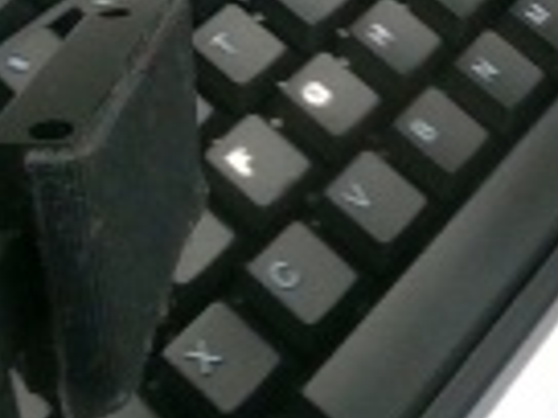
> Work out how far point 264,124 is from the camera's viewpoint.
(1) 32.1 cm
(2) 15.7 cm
(2)
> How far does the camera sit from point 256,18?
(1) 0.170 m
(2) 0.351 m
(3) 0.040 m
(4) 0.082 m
(1)
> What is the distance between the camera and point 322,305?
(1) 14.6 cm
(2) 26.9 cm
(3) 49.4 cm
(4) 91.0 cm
(1)
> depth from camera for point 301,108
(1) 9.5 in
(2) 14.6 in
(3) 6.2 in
(3)
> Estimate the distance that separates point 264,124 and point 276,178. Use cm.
1.0 cm
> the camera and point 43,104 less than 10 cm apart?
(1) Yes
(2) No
(1)
